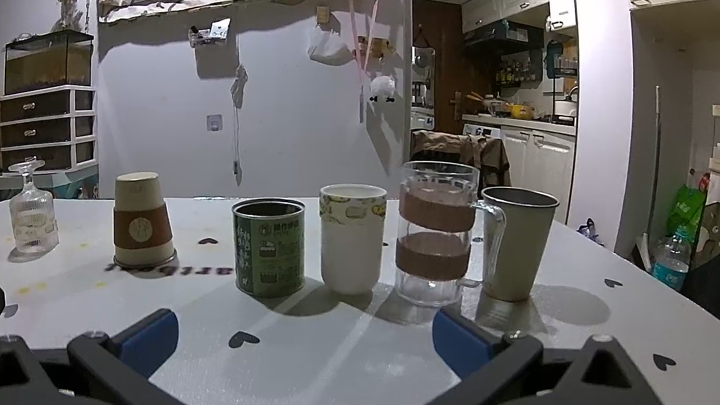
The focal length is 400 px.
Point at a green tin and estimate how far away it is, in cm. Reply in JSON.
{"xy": [266, 225], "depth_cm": 35.6}
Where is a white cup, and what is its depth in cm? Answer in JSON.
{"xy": [351, 208], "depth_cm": 34.4}
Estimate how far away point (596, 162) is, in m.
1.497
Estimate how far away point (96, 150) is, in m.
1.289
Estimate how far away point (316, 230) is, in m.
0.571
